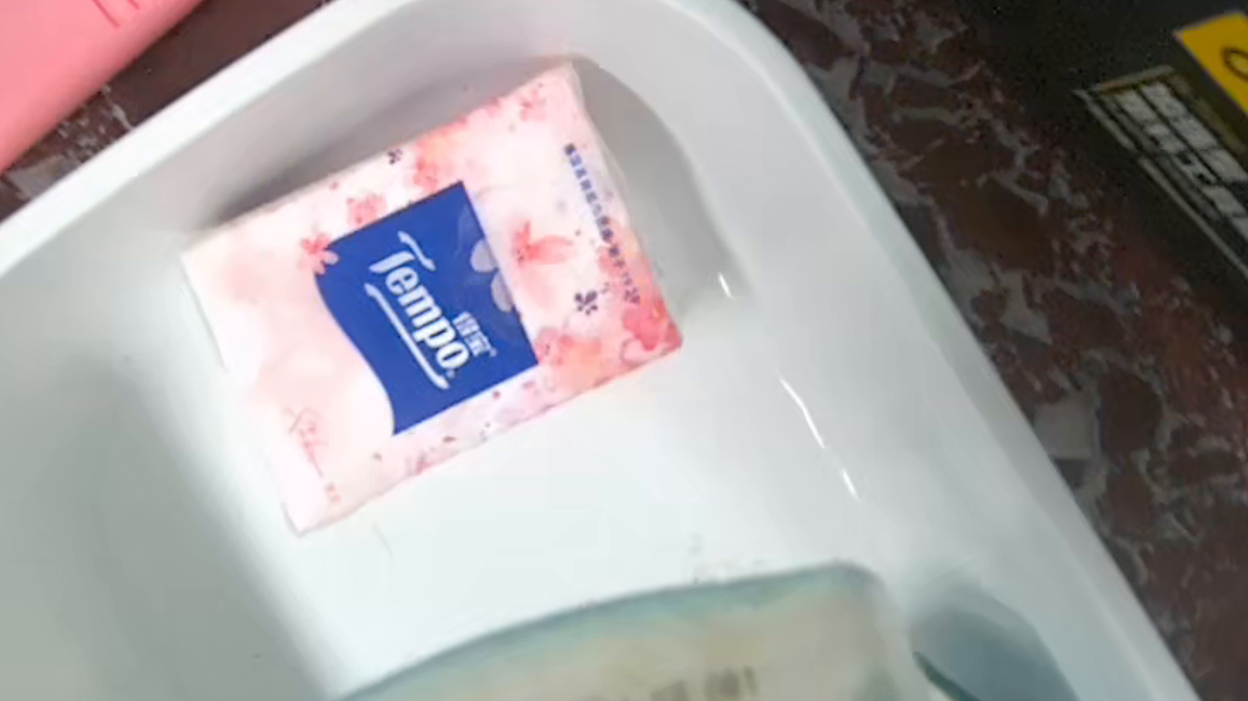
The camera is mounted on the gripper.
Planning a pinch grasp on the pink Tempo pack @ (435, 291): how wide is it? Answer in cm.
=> 5.0
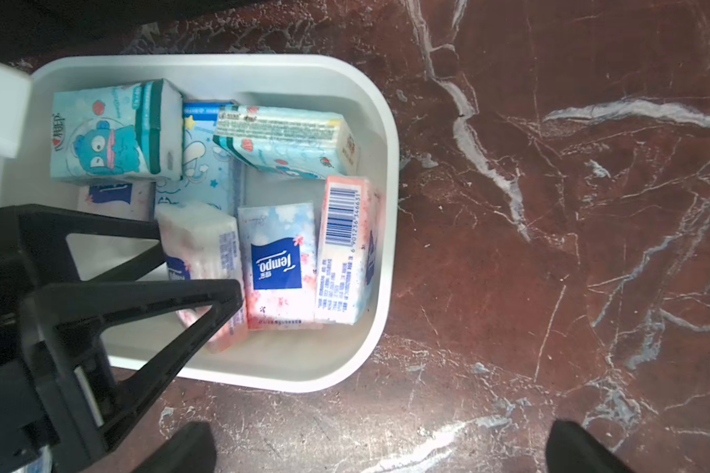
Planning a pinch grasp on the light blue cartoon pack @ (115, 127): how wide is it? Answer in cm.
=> 5.3
